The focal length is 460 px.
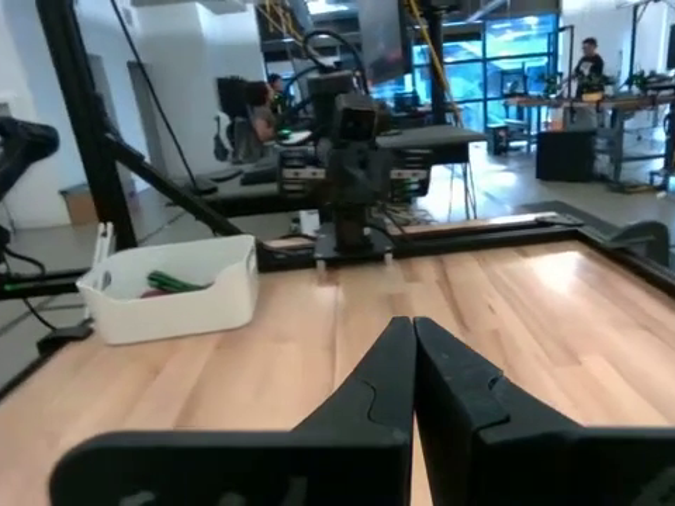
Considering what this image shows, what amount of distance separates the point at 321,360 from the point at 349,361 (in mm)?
30

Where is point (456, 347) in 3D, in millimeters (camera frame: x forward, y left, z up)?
(85, -23, -18)

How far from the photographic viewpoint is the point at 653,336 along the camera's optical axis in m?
0.427

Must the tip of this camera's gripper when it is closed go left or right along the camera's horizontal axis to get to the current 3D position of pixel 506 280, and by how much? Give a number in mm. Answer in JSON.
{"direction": "right", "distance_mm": 211}

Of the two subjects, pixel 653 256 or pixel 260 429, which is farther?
pixel 653 256

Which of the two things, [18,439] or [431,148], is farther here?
[431,148]

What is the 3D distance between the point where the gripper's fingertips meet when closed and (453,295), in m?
0.484

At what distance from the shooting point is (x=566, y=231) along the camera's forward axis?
28.11 inches

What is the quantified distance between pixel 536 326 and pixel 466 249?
0.266m

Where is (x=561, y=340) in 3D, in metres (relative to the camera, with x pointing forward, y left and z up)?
(0.441, -0.227, -0.089)

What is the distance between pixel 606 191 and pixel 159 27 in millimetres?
4764

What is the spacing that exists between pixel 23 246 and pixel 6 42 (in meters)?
1.713

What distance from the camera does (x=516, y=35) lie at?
15.753ft

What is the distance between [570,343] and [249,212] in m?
0.820

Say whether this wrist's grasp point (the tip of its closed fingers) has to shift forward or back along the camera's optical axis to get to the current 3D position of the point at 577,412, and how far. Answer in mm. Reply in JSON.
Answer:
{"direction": "forward", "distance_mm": 236}

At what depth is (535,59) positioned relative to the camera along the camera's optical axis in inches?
191.92

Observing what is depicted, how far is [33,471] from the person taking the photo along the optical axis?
14.61 inches

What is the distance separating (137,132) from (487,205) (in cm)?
382.0

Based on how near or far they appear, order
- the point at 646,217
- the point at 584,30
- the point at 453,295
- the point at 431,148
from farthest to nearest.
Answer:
the point at 584,30
the point at 646,217
the point at 431,148
the point at 453,295

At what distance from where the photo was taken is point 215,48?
4.970 m

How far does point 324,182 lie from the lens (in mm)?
525

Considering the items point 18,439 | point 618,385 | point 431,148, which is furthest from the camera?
point 431,148

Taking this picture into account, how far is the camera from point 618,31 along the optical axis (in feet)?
14.779

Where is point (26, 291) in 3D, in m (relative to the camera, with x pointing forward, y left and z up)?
(0.766, 0.498, -0.062)

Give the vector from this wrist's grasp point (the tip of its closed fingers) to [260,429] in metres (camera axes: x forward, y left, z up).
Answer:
(0.276, 0.082, -0.128)

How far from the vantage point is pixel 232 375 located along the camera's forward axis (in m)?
0.465

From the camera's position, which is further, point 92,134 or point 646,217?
point 646,217
